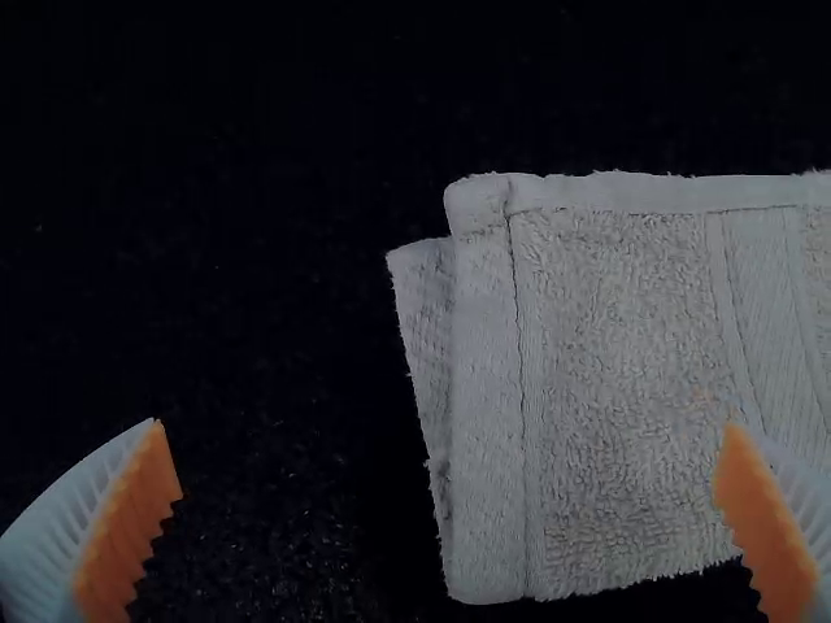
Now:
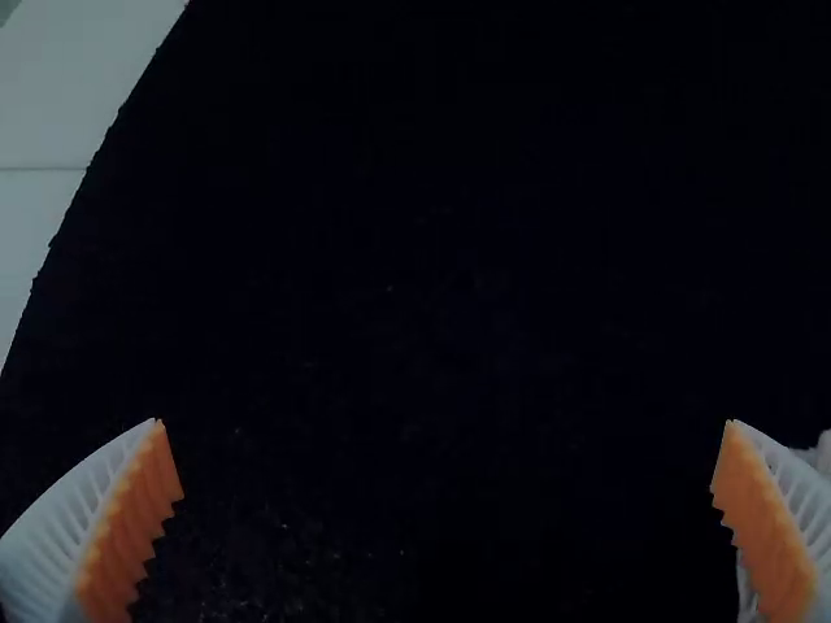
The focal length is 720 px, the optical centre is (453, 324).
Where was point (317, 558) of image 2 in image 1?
hidden
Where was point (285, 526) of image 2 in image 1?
[16, 484]
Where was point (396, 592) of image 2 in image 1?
hidden
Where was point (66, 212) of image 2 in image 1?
out of view
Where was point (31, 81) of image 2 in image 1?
out of view
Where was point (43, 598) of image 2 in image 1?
on the gripper
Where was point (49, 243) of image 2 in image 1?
out of view
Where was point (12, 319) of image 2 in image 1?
out of view
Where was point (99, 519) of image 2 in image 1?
on the gripper
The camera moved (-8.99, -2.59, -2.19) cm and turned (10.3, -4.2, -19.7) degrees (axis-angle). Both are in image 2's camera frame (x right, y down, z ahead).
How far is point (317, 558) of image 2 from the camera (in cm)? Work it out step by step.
Match in image 1: hidden, so can't triangulate
Depth ≈ 20.1 cm
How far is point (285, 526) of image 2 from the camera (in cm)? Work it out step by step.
Match in image 1: (16, 484)
Lens distortion: too large to triangulate
Depth ≈ 20.6 cm
